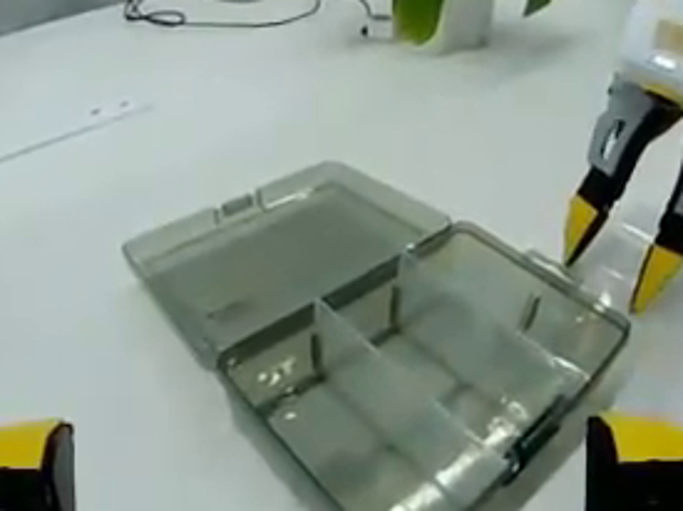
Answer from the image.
Q: Distance of the spot at (438, 120) from the lens? Reply in plain English.
A: Maybe 502 millimetres.
Q: How far back from the lens is the spot at (289, 155)? Reply in plain English.
A: I'd say 440 millimetres.
Q: The spot at (192, 504) is less than 100 millimetres from camera, true?
A: No.
Q: What is the depth value of the spot at (493, 40)? Reply in plain English.
A: The depth is 727 millimetres.
Q: What's the distance to the spot at (244, 385) from the camera position? Reply in plain English.
A: Roughly 236 millimetres from the viewpoint.
